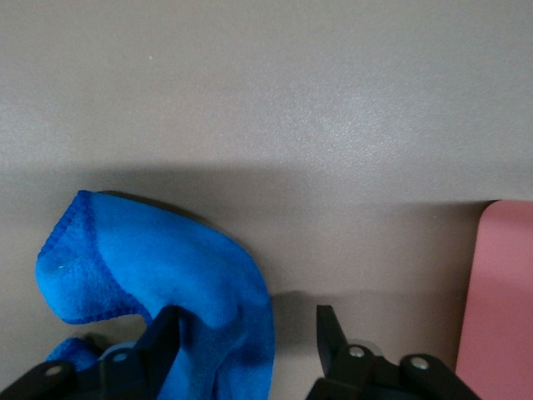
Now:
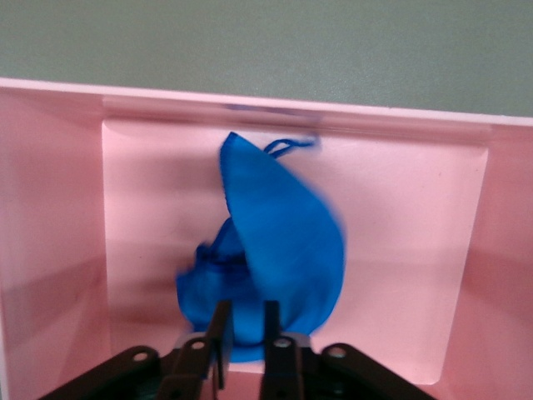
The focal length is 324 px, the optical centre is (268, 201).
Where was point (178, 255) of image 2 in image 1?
out of view
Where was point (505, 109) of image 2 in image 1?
out of view
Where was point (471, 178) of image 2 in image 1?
out of view
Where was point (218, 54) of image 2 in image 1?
out of view
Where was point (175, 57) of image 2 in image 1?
out of view
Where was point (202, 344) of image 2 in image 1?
on the gripper
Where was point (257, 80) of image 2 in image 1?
out of view
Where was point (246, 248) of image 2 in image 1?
moved
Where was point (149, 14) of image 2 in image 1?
out of view
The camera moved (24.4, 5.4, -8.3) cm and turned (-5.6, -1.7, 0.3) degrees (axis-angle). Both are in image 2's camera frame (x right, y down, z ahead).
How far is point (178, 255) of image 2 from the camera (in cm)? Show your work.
Match in image 1: out of view, so can't triangulate
Depth by eye ≈ 27.1 cm
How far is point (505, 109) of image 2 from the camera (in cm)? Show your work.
Match in image 1: out of view, so can't triangulate
Depth by eye ≈ 24.2 cm
